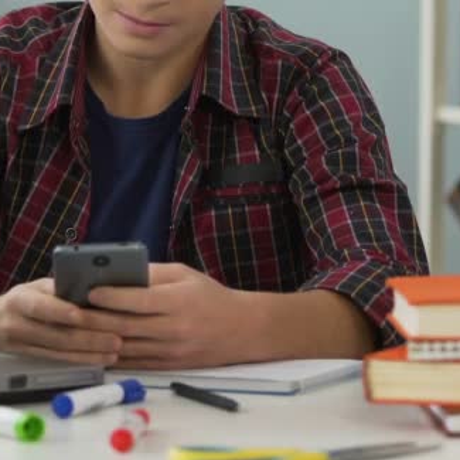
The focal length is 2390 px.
Q: The smartphone — depth in metres? Tell me briefly.
A: About 1.81m from the camera.
